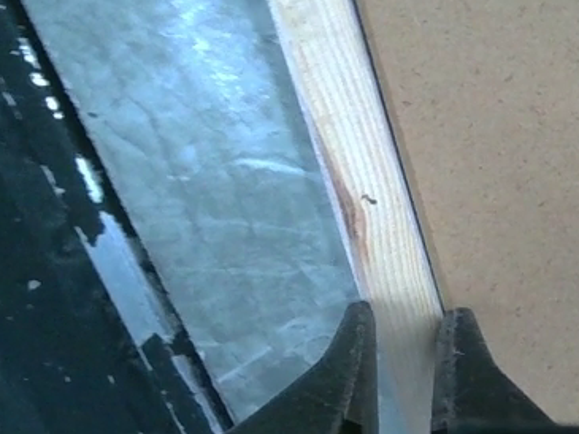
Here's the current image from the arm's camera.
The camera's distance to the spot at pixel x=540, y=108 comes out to 14 cm.
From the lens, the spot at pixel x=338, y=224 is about 15 cm away.
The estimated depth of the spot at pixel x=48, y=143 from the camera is 18 cm.
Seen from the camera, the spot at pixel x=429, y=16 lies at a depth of 14 cm.
